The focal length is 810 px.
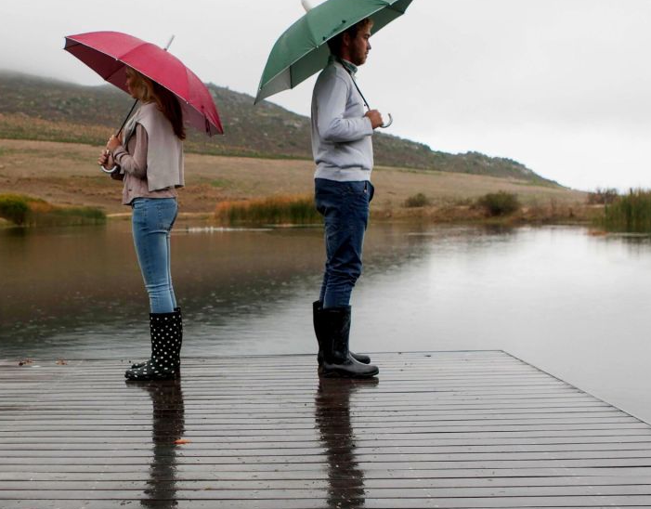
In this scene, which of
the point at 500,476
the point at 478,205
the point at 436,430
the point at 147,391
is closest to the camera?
the point at 500,476

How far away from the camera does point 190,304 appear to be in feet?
32.5

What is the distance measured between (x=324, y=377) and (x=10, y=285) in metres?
8.52

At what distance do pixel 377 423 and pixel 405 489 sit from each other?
0.78 m

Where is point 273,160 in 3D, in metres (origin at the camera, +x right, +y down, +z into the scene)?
(-4.58, -8.30, 70.71)

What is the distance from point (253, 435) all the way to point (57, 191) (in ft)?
146

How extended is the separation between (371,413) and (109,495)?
1.36 meters

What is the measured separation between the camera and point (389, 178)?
58162 millimetres

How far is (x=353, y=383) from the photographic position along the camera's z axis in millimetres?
4220

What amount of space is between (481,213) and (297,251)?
17.3m

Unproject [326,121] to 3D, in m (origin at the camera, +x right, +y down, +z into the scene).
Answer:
(0.00, -0.64, 3.87)

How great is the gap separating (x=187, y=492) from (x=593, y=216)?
26.5m

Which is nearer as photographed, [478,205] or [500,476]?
[500,476]

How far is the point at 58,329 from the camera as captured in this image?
8187 mm

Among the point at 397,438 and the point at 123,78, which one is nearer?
the point at 397,438

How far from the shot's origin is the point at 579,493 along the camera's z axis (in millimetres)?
2656

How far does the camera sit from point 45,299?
1023 centimetres

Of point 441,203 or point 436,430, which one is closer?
point 436,430

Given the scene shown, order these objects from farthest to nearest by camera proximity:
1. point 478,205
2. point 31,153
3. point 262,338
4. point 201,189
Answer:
1. point 31,153
2. point 201,189
3. point 478,205
4. point 262,338

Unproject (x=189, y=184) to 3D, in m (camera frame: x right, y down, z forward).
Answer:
(-8.30, -4.29, 48.91)

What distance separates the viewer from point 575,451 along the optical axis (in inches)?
122

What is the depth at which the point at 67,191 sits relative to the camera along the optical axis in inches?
1784

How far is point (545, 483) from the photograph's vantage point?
275 cm
